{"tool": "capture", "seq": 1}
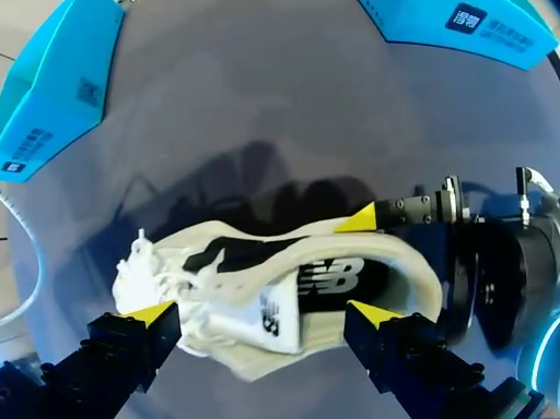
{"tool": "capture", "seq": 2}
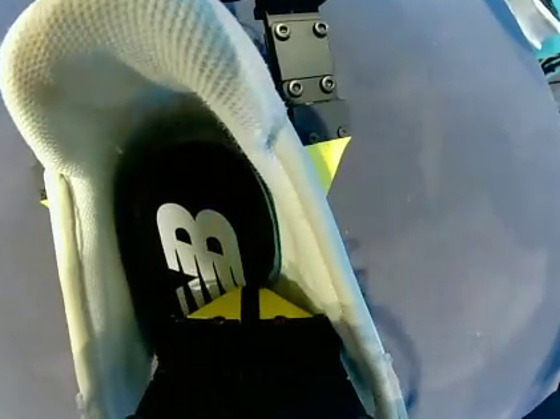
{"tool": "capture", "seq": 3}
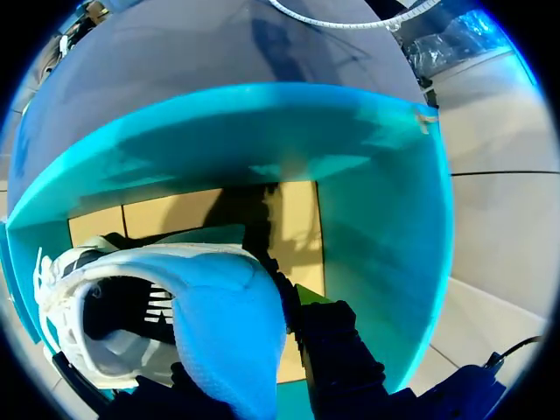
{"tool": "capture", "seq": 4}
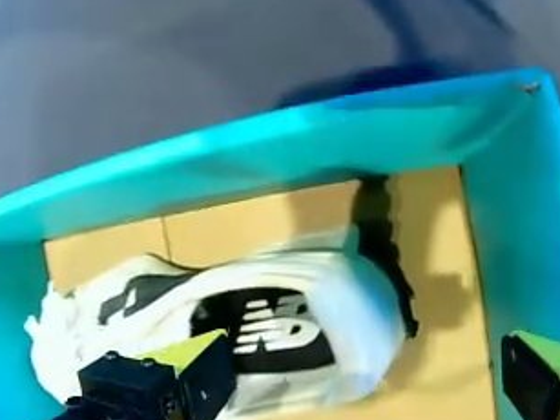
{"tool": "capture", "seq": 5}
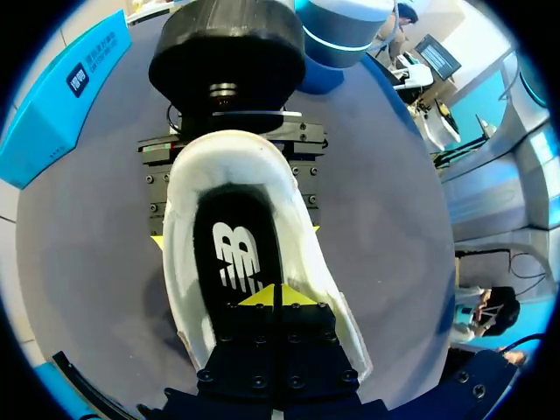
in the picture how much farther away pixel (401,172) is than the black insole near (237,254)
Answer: 0.118m
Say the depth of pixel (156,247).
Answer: 0.150m
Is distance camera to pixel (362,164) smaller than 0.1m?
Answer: no
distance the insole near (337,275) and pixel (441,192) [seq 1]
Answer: 0.104m
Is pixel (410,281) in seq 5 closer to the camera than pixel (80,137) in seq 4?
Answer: yes
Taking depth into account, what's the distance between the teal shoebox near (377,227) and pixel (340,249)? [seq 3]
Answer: 0.056m
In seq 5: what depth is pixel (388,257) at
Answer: 0.199m
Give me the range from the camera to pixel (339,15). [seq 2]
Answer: 0.155m
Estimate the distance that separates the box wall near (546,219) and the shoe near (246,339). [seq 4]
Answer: 0.168m
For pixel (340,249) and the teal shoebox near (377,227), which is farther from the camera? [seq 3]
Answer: pixel (340,249)
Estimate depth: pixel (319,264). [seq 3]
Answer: 0.182m
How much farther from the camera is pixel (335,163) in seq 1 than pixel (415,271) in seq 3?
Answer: 0.158m
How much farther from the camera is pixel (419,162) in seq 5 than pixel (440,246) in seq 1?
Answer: 0.053m
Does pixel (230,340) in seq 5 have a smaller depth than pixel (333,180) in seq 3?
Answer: yes
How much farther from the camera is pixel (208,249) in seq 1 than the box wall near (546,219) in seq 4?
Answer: 0.064m
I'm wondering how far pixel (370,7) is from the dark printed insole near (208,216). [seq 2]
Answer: 0.185m
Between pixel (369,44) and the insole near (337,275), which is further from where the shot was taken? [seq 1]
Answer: pixel (369,44)
